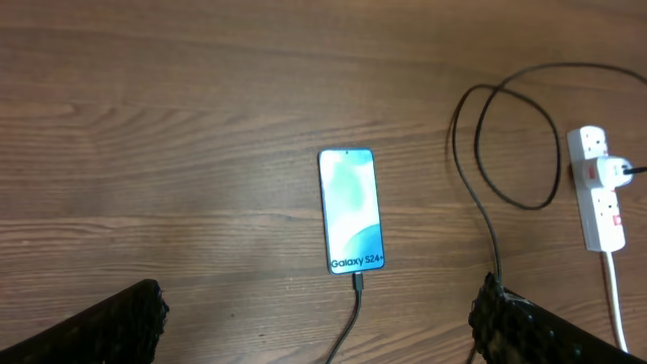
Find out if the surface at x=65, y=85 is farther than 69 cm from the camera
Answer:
no
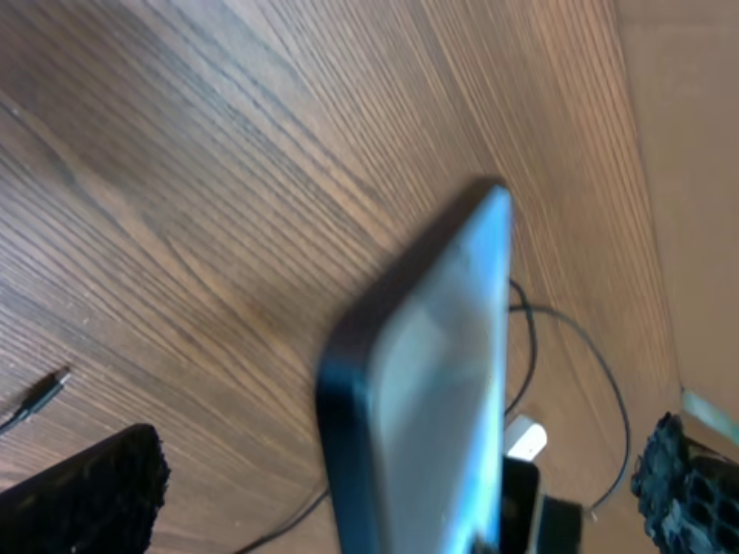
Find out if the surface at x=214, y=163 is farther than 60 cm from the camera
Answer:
no
